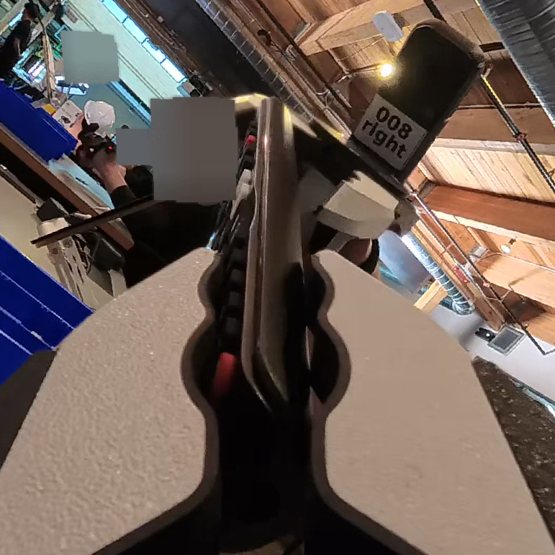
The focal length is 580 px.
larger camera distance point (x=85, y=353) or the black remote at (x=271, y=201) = The black remote at (x=271, y=201)
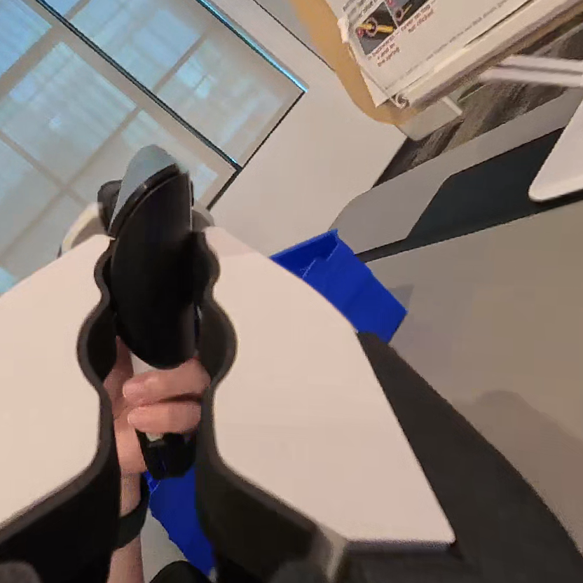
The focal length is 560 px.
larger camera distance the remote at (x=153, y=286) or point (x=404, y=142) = Point (x=404, y=142)
